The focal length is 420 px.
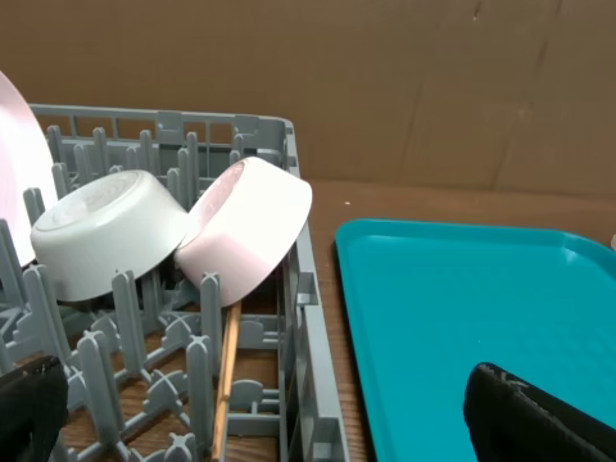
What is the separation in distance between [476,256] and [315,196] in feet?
0.692

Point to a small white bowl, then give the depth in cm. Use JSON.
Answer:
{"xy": [247, 225], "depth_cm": 26.2}

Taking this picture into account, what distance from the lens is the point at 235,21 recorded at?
509mm

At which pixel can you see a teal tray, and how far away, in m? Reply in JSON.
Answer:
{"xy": [498, 295], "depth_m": 0.409}

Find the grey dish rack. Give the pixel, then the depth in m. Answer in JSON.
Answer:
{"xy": [298, 302], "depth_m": 0.232}

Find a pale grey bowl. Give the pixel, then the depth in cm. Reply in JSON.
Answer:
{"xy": [107, 238], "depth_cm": 25.4}

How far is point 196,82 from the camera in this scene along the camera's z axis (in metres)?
0.545

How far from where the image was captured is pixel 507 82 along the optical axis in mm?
566

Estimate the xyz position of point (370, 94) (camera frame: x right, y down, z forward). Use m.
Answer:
(0.081, -0.182, 0.564)

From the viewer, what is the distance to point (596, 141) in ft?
2.020

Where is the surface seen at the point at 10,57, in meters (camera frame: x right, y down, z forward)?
(-0.397, -0.233, 0.518)

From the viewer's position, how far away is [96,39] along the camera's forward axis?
51.1 cm

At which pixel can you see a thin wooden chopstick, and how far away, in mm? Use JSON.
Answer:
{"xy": [225, 372], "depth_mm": 255}

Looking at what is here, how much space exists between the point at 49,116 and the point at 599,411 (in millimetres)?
605

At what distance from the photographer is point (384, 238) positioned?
48.1cm

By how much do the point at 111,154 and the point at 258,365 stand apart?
323 millimetres

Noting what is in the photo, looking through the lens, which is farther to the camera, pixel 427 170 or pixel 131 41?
pixel 427 170

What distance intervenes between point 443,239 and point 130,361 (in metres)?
0.361

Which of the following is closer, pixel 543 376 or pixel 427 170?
pixel 543 376

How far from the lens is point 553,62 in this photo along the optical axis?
0.556m

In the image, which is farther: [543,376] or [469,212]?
[469,212]

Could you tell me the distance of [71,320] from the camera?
0.941 ft
